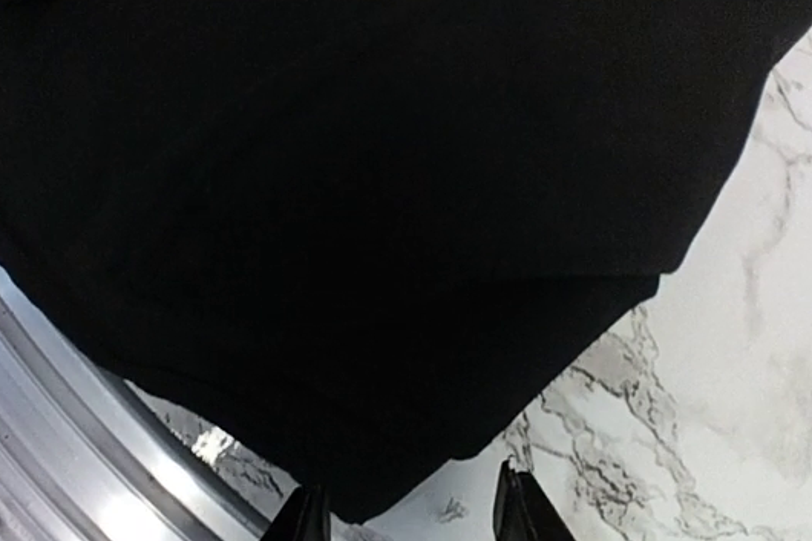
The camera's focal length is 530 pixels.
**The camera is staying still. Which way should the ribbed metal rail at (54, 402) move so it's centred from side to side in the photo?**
right

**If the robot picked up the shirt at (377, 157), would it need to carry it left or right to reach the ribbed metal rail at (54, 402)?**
left

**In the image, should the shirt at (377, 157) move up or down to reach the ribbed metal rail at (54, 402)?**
down

